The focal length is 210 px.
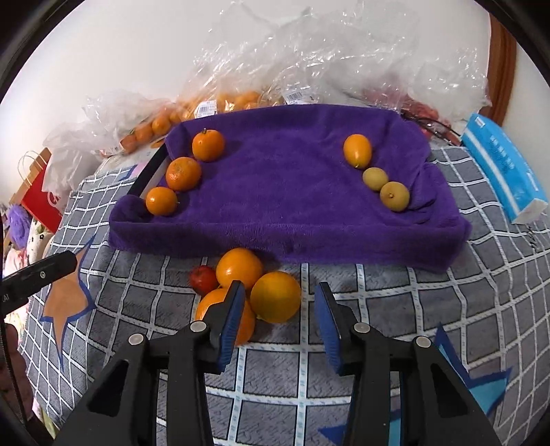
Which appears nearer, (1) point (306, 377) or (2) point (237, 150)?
(1) point (306, 377)

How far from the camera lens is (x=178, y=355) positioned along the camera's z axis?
5.8 cm

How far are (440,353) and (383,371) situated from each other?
0.090 ft

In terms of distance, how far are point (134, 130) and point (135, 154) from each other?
0.163 ft

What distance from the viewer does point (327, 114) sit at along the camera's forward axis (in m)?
0.24

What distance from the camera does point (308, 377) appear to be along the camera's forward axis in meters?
0.11

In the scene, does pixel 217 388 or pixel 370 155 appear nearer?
pixel 217 388

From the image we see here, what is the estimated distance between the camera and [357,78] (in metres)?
0.22

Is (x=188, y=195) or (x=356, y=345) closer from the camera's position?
(x=356, y=345)

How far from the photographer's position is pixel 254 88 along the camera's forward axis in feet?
1.00

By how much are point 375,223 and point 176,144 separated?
268mm

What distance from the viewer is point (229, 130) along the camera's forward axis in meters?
0.27

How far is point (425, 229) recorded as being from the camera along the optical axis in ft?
0.40

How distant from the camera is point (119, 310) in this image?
148 mm

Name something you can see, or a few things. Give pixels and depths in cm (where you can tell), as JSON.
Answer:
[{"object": "small red fruit", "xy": [204, 279], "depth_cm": 14.5}, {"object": "purple towel-lined tray", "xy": [282, 192], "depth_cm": 19.9}, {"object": "blue tissue pack", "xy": [502, 168]}]

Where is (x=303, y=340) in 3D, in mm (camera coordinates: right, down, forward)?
(16, 71, 128)

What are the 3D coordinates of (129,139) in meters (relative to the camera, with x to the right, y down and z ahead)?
(-0.297, -0.185, 0.310)
